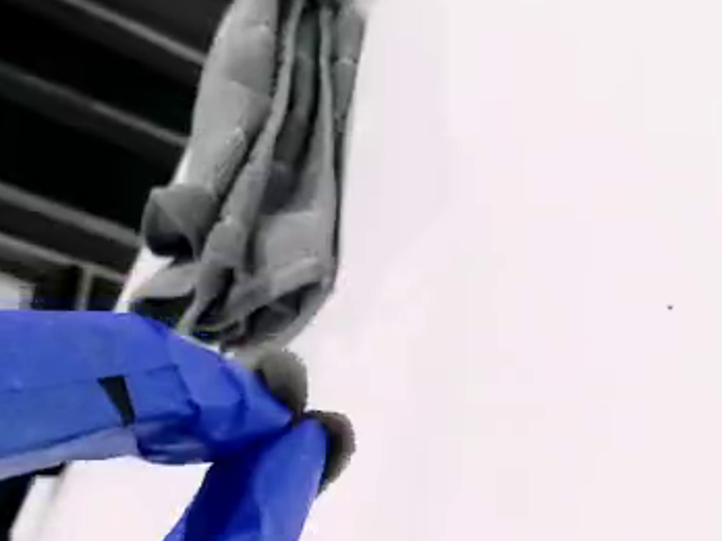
(1) Am I right that the point at x=347, y=369 is closer to the camera than the point at x=509, y=367, or not?
Solution: No.
(2) Taking depth into account, what's the distance between the point at x=700, y=245 and the point at x=619, y=156 in meters? Leave out the unit.
Solution: 0.036
(3) If you measured from the camera, would the point at x=619, y=156 or the point at x=700, y=245 be closer?
Solution: point at x=700, y=245
(4) Estimate the distance between the camera and the point at x=449, y=442. (Unit: meters) Leave out the unit.
Solution: 0.213
(5) The point at x=592, y=166 is how far from the camera in meters? Leave out the unit.
Solution: 0.198
(6) How much is the distance from the point at x=606, y=243 to the point at x=449, y=442 in meters? Leave out the unit.
Solution: 0.060
